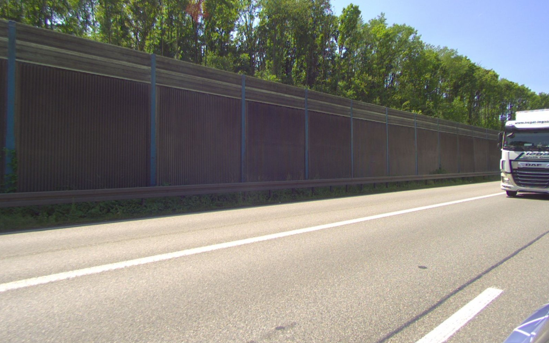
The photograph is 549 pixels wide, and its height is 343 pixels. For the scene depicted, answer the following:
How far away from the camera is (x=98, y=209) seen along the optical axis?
9.30 metres

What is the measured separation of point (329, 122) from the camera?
18.2 meters

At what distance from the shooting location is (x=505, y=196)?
1637 centimetres

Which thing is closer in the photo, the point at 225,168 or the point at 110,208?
the point at 110,208

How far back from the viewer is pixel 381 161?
860 inches

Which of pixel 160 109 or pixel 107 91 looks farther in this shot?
pixel 160 109

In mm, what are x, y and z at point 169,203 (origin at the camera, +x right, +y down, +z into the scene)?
(-3293, 953, 10595)

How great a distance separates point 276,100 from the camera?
1560 cm

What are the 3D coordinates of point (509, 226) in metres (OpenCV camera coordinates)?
(5.51, 1.25, 8.57)

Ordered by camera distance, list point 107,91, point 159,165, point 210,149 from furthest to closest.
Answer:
point 210,149 → point 159,165 → point 107,91

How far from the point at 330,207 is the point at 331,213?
128cm

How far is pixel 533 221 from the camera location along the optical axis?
30.8ft

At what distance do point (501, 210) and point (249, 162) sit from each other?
8848mm

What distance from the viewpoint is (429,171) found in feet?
86.7

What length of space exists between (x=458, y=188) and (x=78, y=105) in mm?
19980

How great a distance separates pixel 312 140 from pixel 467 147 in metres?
20.9

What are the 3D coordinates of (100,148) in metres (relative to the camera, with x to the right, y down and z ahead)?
(-5.32, -0.67, 10.13)

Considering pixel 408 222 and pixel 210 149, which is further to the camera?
pixel 210 149

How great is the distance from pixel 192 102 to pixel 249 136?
292 cm

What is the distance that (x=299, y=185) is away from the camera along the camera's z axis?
14.5 m

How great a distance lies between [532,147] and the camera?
1570 centimetres

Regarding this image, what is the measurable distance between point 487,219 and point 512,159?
841 cm

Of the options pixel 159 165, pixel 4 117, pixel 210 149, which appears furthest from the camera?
pixel 210 149
